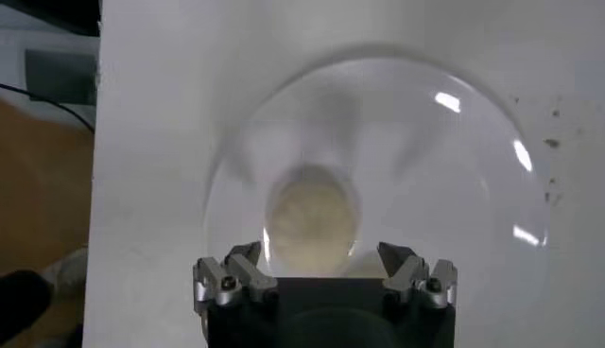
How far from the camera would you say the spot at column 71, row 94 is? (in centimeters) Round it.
84 cm
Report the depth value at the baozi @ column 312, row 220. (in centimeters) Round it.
29 cm
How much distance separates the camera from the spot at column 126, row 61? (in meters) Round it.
0.28 m
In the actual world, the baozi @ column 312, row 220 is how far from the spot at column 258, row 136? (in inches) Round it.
4 in
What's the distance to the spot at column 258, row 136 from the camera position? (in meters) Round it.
0.27 m
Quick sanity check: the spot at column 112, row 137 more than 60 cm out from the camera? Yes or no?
no
